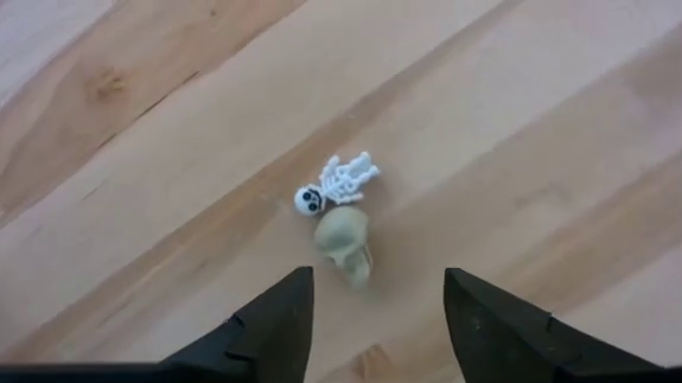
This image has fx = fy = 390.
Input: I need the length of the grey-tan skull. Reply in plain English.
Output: I'd guess 2.8 cm.
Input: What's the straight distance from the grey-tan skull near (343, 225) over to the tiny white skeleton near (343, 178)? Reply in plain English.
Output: They're about 1.9 cm apart.
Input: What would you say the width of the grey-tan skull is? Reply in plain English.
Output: 1.8 cm or so.
